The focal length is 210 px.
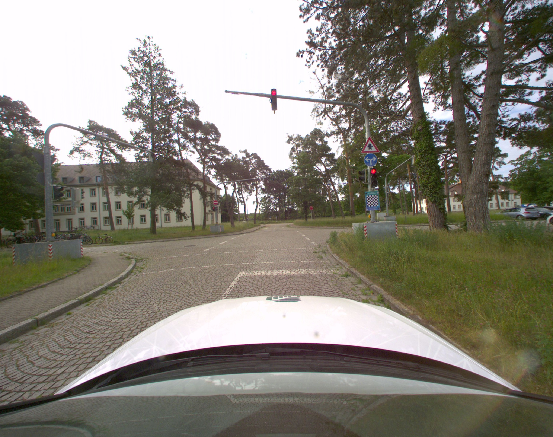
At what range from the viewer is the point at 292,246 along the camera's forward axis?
11.0 metres

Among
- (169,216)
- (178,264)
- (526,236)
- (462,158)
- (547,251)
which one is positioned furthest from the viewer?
(169,216)

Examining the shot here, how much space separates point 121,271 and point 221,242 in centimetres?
831

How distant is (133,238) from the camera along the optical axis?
21251 mm

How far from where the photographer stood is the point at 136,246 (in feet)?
53.2

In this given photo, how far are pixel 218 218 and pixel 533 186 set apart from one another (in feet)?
352

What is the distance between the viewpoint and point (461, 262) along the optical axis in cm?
442

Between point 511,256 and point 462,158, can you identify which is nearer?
point 511,256

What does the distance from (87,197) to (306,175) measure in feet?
172

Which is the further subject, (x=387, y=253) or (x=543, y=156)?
(x=543, y=156)

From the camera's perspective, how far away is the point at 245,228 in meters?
34.5

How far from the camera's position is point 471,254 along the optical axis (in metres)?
5.20

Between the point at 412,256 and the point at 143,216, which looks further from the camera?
the point at 143,216

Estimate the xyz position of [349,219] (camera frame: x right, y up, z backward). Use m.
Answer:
(9.88, -0.37, -29.57)

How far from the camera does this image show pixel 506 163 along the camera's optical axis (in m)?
64.9

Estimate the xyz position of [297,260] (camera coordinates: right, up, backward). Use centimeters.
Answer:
(62, -153, -744)

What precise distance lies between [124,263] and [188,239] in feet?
40.6

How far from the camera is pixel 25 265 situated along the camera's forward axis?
279 inches

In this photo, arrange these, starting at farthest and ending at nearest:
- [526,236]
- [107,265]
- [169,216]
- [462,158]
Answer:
1. [169,216]
2. [462,158]
3. [107,265]
4. [526,236]

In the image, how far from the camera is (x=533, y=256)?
4598 mm

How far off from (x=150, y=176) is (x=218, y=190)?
4274cm

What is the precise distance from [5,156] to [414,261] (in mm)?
35003

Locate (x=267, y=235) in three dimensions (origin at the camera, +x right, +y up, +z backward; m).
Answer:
(-1.20, -1.68, -19.27)
